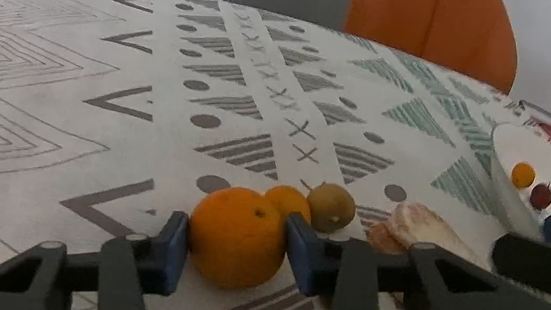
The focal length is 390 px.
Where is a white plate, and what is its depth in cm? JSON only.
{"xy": [515, 143], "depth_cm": 30.9}
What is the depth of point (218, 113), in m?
0.25
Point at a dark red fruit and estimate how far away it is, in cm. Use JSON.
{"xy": [541, 198], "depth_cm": 27.2}
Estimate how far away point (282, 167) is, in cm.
22.5
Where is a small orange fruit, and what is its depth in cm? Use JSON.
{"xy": [238, 245], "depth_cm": 13.1}
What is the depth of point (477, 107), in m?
0.41
